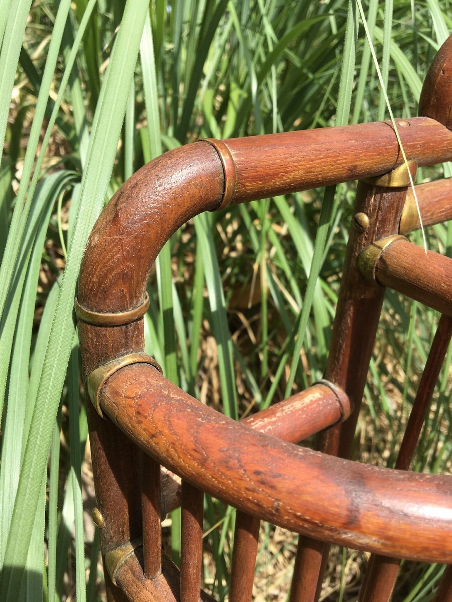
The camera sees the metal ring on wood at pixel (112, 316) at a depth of 46.7 centimeters.
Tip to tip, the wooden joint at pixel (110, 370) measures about 3.8 centimeters.
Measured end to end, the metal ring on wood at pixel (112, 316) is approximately 3.7 centimeters.
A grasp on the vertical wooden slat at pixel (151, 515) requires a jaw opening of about 1.0 centimeters.
